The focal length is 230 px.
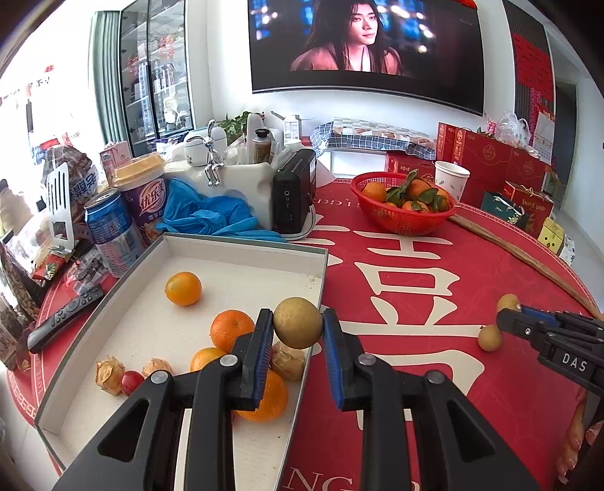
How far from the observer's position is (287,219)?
294 mm

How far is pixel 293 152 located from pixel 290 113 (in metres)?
1.582

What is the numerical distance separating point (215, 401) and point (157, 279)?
23.4 centimetres

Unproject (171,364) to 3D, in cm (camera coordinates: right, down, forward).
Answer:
(-10.5, 8.9, 16.0)

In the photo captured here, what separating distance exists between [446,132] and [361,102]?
0.696 m

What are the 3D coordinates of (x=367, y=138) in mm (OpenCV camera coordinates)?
(456, -767, 1290)

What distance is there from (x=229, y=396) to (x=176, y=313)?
169mm

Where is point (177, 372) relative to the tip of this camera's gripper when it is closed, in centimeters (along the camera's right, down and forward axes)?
(-9.6, 5.8, 2.4)

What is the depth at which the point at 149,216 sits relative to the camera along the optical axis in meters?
0.265

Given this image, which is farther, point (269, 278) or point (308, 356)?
point (269, 278)

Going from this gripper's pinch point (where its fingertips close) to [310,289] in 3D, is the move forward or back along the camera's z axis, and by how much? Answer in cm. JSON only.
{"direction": "forward", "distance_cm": 9.7}

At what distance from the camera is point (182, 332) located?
0.187 metres

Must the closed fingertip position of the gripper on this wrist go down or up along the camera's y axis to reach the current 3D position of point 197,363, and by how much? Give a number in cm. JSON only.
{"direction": "down", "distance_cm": 3.4}

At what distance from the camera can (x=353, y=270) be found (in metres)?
0.252

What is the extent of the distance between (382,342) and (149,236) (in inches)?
12.48

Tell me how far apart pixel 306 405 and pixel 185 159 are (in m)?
0.372

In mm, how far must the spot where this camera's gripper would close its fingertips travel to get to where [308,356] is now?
29

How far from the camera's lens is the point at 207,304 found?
0.214 metres

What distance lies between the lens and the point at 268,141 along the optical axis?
0.252m

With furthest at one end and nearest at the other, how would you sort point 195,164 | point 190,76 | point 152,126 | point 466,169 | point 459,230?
point 152,126
point 190,76
point 466,169
point 459,230
point 195,164

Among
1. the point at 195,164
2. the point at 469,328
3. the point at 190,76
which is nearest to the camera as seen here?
the point at 469,328

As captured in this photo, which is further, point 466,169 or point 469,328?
point 466,169

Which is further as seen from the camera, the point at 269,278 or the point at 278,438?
the point at 269,278

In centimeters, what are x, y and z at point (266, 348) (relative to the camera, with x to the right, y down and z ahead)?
(-1.2, 3.7, 9.1)

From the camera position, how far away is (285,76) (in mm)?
1333

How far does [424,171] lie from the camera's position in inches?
45.06

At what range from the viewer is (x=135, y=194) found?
23.7 centimetres
